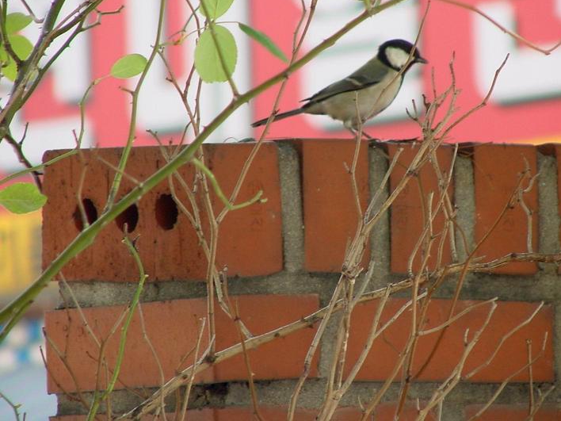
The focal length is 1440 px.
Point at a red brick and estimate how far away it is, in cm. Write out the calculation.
Location: (176, 340)
Opposite edges: (47, 350), (314, 331)
Size in pixels = √((314 - 47)² + (350 - 331)²) = 268 px
Real size ≈ 18.8 cm
Distance = focal length · real size / size in pixels = 1440 · 18.8 / 268 = 101.0 cm
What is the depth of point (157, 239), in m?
1.02
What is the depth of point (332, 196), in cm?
103.5
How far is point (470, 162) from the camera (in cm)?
105.0
